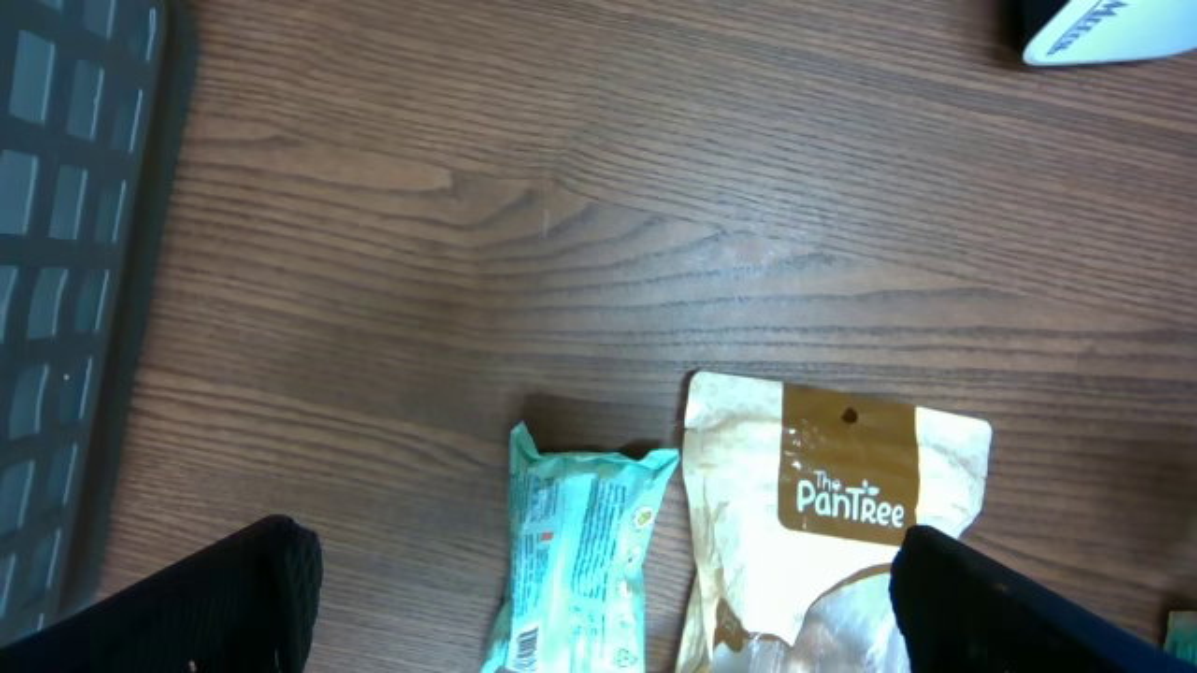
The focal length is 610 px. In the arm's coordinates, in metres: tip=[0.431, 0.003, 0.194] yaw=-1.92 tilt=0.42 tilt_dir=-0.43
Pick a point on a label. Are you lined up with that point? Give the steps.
Label: pixel (850, 442)
Spot straight below the gripper: (584, 391)
Offset right in the picture ≈ 0.122 m
Offset up in the picture ≈ -0.020 m
Picture right, in the arm's axes = (cos(yaw), sin(yaw)) = (cos(-1.92), sin(-1.92)) = (-0.342, -0.940)
Picture up, in the arm's axes = (-sin(yaw), cos(yaw)) = (0.940, -0.342)
Move = offset right * picture right + offset up * picture up = 0.122 * (-0.342, -0.940) + (-0.020) * (0.940, -0.342) = (-0.061, -0.108) m
Target = tip + move = (0.431, 0.003) + (-0.061, -0.108) = (0.370, -0.105) m
Distance to move = sqrt((-0.061)^2 + (-0.108)^2) = 0.124 m
Lined up (within 0.02 m)? 0.124 >= 0.02, so no
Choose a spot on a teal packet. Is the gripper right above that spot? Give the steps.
Teal packet: pixel (584, 496)
Spot straight below the gripper: (584, 391)
Offset right in the picture ≈ 0.000 m
Offset up in the picture ≈ -0.043 m
Picture right, in the arm's axes = (cos(yaw), sin(yaw)) = (cos(-1.92), sin(-1.92)) = (-0.342, -0.940)
Picture up, in the arm's axes = (-sin(yaw), cos(yaw)) = (0.940, -0.342)
Move = offset right * picture right + offset up * picture up = 0.000 * (-0.342, -0.940) + (-0.043) * (0.940, -0.342) = (-0.040, 0.015) m
Target = tip + move = (0.431, 0.003) + (-0.040, 0.015) = (0.391, 0.018) m
Distance to move = sqrt((-0.040)^2 + 0.015^2) = 0.043 m
Lined up (within 0.02 m)? 0.043 >= 0.02, so no
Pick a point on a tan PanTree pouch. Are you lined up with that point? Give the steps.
Tan PanTree pouch: pixel (820, 468)
Spot straight below the gripper: (584, 391)
Offset right in the picture ≈ 0.106 m
Offset up in the picture ≈ -0.031 m
Picture right, in the arm's axes = (cos(yaw), sin(yaw)) = (cos(-1.92), sin(-1.92)) = (-0.342, -0.940)
Picture up, in the arm's axes = (-sin(yaw), cos(yaw)) = (0.940, -0.342)
Move = offset right * picture right + offset up * picture up = 0.106 * (-0.342, -0.940) + (-0.031) * (0.940, -0.342) = (-0.065, -0.089) m
Target = tip + move = (0.431, 0.003) + (-0.065, -0.089) = (0.366, -0.086) m
Distance to move = sqrt((-0.065)^2 + (-0.089)^2) = 0.110 m
Lined up (within 0.02 m)? 0.110 >= 0.02, so no
